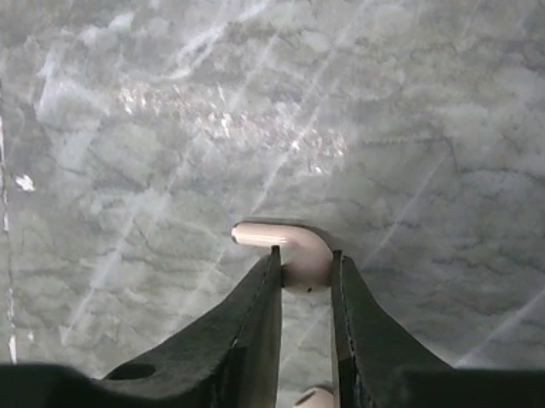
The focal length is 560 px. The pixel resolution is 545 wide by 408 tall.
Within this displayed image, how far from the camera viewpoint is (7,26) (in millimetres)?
165

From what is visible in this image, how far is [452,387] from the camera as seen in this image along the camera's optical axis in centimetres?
3.2

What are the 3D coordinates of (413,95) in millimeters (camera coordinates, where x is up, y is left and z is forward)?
(26, -34, 132)

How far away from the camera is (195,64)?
14.9 centimetres

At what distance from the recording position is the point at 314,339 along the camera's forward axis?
16.8 centimetres

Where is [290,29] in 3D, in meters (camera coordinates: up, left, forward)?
(0.043, -0.004, 0.136)

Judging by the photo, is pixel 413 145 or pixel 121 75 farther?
pixel 121 75

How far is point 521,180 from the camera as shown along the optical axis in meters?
0.130

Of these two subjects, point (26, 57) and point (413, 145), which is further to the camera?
point (26, 57)

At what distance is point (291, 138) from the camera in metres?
0.147

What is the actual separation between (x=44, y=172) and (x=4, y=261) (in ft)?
0.139

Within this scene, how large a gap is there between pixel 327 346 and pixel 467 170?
69 millimetres

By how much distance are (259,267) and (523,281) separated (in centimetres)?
6.8

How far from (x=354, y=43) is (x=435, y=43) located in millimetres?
19

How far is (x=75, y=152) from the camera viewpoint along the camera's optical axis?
6.81 inches

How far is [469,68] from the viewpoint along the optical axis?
0.410ft

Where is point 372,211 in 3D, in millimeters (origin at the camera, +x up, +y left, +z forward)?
(-2, -27, 146)

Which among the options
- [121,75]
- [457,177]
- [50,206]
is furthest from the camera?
[50,206]

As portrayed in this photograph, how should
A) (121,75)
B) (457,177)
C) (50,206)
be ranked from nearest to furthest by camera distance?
(457,177)
(121,75)
(50,206)

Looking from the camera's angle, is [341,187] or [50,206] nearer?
[341,187]

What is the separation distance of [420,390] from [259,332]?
0.209 ft

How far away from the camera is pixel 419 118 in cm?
13.3

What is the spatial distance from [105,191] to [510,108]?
118 mm
